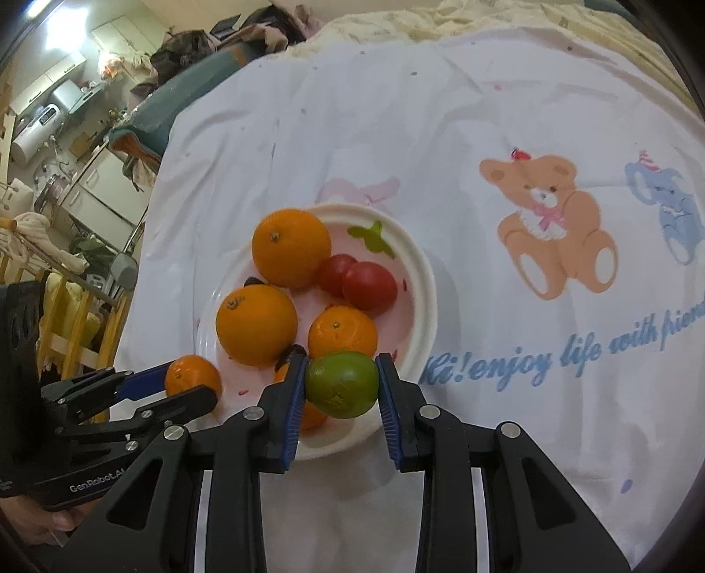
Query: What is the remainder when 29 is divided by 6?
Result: Five
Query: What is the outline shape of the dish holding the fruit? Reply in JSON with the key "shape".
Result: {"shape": "round"}
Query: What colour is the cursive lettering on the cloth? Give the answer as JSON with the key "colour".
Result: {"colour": "blue"}
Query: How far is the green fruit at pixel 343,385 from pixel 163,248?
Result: 322 mm
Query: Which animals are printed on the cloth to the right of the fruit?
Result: A teddy bear and an elephant are printed on it.
